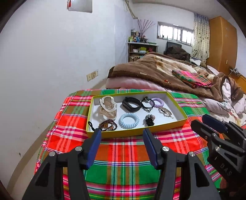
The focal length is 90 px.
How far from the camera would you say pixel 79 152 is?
69 millimetres

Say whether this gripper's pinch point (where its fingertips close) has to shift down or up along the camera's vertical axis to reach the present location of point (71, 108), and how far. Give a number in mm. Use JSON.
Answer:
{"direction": "up", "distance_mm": 27}

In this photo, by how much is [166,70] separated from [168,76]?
0.168 meters

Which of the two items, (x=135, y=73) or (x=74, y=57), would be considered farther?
(x=74, y=57)

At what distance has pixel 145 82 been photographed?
0.509 m

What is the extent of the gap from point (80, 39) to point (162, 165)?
121.7cm

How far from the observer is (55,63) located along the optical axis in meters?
0.659

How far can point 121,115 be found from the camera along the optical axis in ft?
0.926

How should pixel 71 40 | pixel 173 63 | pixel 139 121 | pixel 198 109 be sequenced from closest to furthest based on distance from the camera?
1. pixel 139 121
2. pixel 198 109
3. pixel 71 40
4. pixel 173 63

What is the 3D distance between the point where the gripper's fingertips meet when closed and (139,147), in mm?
106

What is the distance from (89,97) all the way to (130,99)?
16.2 cm

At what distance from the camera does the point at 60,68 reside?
742 millimetres

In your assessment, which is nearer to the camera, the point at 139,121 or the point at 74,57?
the point at 139,121

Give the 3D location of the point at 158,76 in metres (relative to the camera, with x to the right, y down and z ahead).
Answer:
(0.244, -0.192, 0.576)

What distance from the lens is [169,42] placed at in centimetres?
184.4

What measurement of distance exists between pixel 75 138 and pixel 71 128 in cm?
3.8

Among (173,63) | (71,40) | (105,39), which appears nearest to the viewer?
(71,40)

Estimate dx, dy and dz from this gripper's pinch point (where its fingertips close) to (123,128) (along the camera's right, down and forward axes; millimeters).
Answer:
(4, 25, 118)

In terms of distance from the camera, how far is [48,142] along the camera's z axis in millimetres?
194

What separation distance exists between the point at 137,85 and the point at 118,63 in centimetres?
156.2

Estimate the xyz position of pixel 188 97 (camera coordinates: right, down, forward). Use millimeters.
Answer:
(322, -40, 366)

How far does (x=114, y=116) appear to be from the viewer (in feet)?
0.876

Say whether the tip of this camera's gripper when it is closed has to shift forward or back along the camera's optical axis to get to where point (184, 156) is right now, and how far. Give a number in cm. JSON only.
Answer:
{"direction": "back", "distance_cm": 6.6}

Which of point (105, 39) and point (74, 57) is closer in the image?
point (74, 57)

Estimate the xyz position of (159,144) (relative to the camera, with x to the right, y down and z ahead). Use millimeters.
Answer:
(38, 38, 84)

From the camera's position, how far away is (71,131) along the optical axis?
0.229 metres

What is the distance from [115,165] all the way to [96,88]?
1341mm
